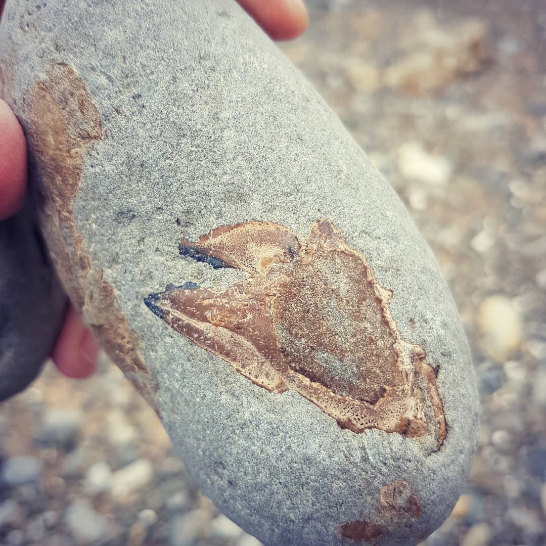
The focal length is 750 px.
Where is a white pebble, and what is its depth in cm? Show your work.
Location: (499, 327)
Edges: (493, 295), (505, 360)
Span in the image = √((505 - 493)² + (360 - 295)²) = 66 px
Real span ≈ 4.0 cm
Distance = focal length × real span / span in the image = 750 × 4.0 / 66 = 45.5 cm
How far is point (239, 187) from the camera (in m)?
0.315
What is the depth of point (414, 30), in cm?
59.8
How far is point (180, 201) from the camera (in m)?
0.315
